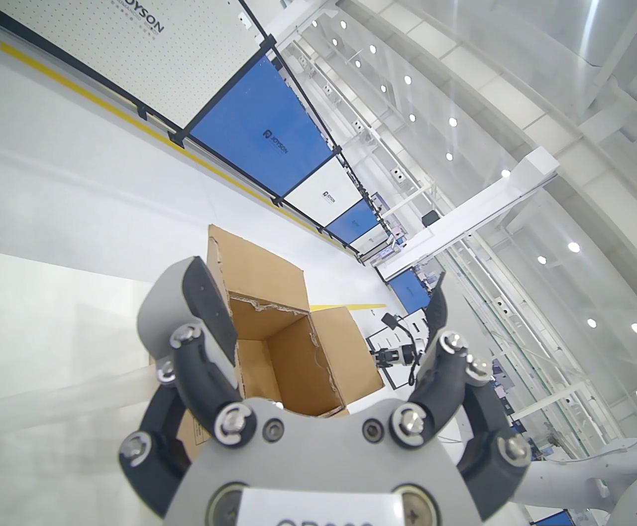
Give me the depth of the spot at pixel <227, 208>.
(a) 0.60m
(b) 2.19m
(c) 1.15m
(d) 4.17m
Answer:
b
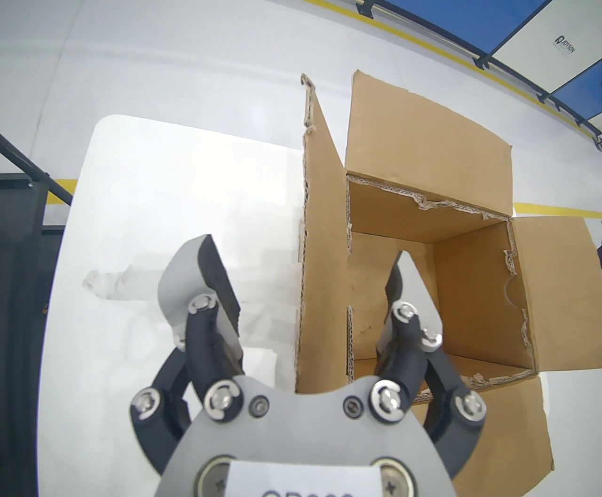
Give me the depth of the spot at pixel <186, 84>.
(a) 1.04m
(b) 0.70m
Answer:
a
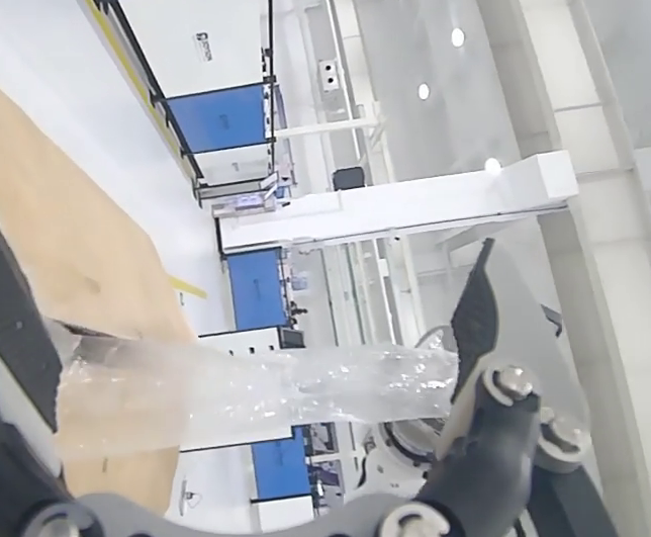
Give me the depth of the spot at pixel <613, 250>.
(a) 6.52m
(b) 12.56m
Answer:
a
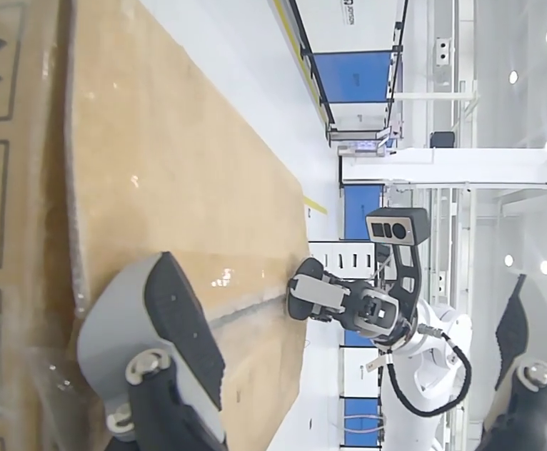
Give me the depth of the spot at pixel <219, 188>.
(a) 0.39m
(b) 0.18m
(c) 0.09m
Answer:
b
